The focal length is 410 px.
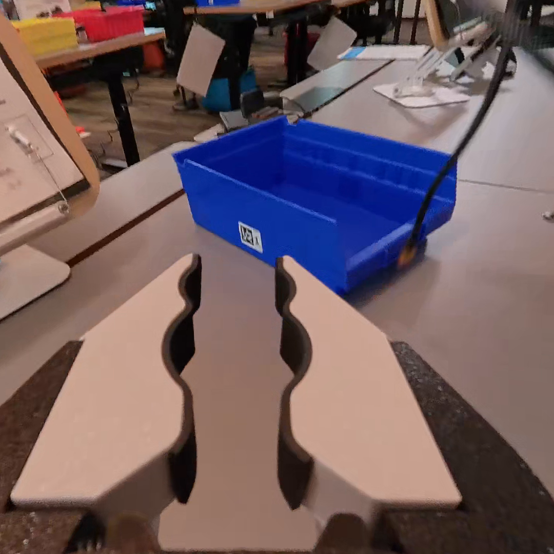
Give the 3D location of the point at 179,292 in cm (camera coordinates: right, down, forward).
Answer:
(-2.8, 0.5, 11.1)

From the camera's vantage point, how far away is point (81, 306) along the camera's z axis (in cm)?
45.4

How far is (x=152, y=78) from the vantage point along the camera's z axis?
504.2 cm

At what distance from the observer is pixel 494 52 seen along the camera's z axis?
1.240m

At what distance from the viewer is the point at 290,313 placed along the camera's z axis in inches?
4.17

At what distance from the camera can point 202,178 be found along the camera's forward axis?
517 mm

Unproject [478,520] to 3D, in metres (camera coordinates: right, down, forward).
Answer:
(0.029, 0.036, 0.062)

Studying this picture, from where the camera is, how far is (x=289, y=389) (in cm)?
8.7

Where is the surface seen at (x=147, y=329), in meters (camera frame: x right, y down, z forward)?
(-0.032, 0.013, 0.096)

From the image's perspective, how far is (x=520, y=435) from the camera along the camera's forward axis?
0.323 meters

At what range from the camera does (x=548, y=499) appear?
6.6 centimetres

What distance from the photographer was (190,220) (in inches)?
24.24
